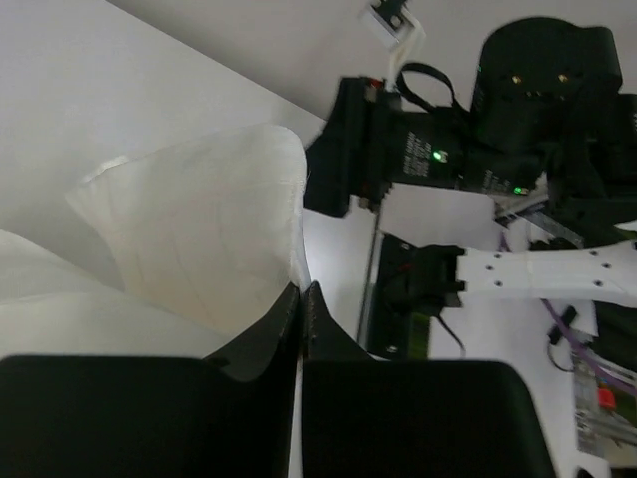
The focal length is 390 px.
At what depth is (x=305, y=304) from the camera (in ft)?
0.396

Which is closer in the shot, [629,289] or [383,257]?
[629,289]

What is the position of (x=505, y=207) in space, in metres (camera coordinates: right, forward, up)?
(0.379, 0.792, 0.064)

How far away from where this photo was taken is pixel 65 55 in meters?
0.510

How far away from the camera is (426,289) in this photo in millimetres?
511

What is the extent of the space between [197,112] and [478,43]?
1.323ft

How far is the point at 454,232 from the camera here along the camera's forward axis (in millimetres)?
743

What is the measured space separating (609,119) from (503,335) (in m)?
0.549

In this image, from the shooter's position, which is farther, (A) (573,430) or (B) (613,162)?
(A) (573,430)

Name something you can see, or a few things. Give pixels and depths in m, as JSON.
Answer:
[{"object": "clothing", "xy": [199, 239], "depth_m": 0.216}, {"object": "table", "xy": [88, 80], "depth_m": 0.514}]

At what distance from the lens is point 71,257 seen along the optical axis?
43.8cm

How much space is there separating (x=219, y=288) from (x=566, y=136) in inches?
9.15

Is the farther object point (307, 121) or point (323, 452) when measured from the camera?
point (307, 121)

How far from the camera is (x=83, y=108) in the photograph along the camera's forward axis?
1.636 ft

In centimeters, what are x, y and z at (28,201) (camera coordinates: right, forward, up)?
(-32.5, 43.7, 4.2)

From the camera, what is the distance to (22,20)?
1.639 ft

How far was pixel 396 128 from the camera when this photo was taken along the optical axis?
29.1 centimetres

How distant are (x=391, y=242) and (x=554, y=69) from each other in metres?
0.457
